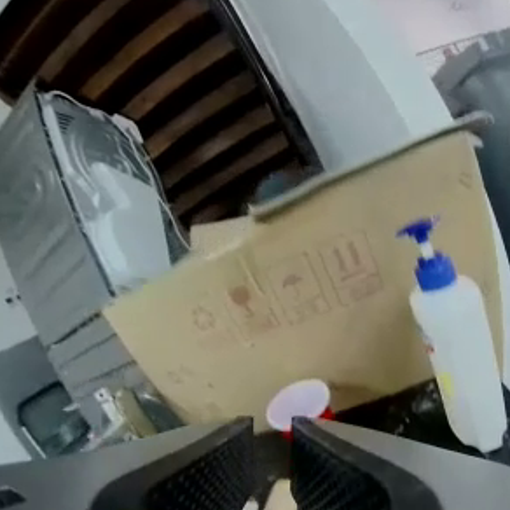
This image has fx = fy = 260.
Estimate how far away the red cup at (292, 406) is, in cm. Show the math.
Real size ≈ 7.5 cm
Edge pixels: (266, 419), (329, 389)
Size in pixels = sqrt((329 - 266)^2 + (419 - 389)^2) = 70 px
Distance = focal length * real size / size in pixels = 260 * 7.5 / 70 = 27.9 cm
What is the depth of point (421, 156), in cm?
20.9
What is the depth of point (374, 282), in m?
0.261
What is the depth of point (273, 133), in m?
1.861
